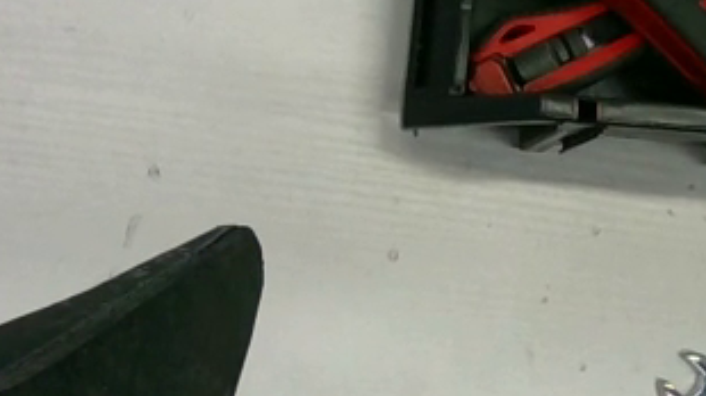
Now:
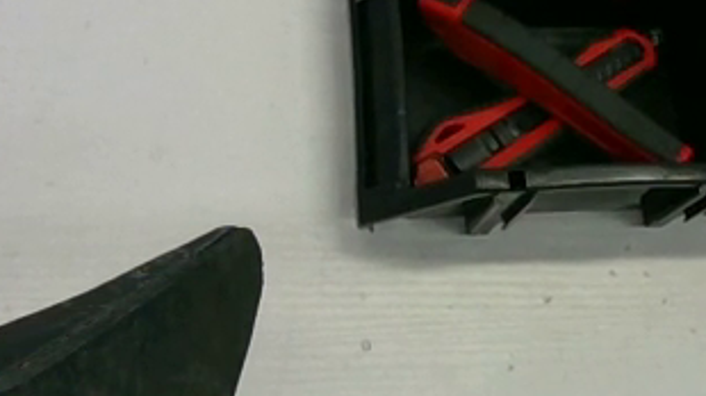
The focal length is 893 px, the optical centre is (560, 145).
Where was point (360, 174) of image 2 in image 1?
[412, 68]
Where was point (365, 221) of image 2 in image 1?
[410, 124]
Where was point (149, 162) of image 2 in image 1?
[180, 19]
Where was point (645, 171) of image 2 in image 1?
out of view
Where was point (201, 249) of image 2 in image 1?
on the gripper
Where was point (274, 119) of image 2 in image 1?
out of view
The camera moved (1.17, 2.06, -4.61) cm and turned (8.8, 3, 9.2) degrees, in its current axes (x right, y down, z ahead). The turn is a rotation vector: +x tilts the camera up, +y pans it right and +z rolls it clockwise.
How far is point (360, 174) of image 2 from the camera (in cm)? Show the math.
Same point in image 1: (412, 68)
Lens distortion: small
Without the rotation = (412, 68) rotated by (-8.8, -3, -9.2) degrees = (364, 234)
Parallax in y = 234 - 174 = 60 px
Pixels from centre = 234 - 145 = 89 px
Depth = (focal length × move down - pixels from centre × move ahead) / parallax = (893 × 2.06 - 89 × (-4.61)) / 60 = (1839.58 - (-410.29)) / 60 = 2249.87 / 60 = 37.5 cm
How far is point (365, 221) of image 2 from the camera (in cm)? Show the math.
Same point in image 1: (410, 124)
Lens distortion: small
Without the rotation = (410, 124) rotated by (-8.8, -3, -9.2) degrees = (369, 290)
Parallax in y = 290 - 221 = 69 px
Pixels from centre = 290 - 145 = 145 px
Depth = (focal length × move down - pixels from centre × move ahead) / parallax = (893 × 2.06 - 145 × (-4.61)) / 69 = (1839.58 - (-668.45)) / 69 = 2508.03 / 69 = 36.3 cm
